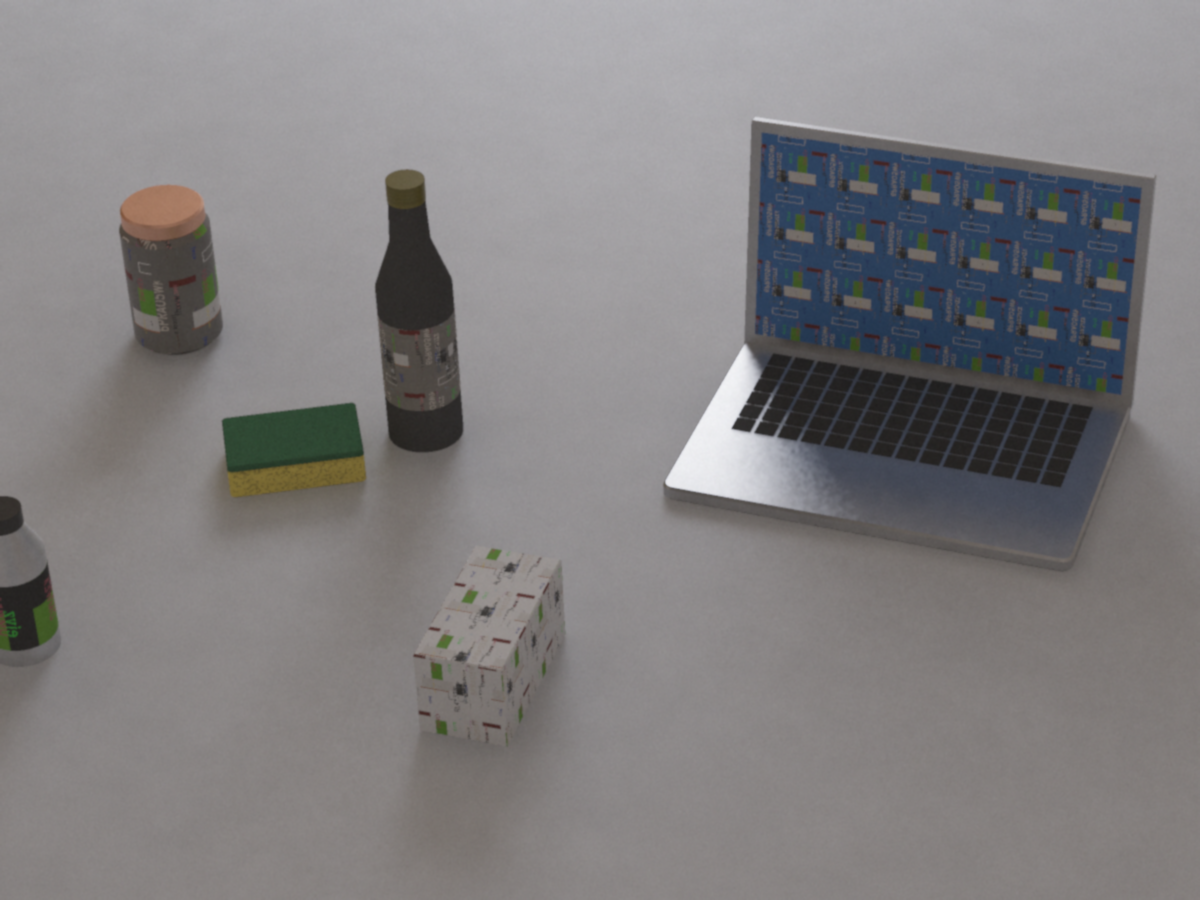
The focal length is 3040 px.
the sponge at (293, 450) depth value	7.7 ft
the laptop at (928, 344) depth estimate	8.0 ft
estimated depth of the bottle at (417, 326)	7.6 ft
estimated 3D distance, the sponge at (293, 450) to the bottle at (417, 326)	0.5 ft
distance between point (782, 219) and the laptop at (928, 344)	0.5 ft
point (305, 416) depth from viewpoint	7.8 ft
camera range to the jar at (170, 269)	8.1 ft
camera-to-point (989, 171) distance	7.7 ft
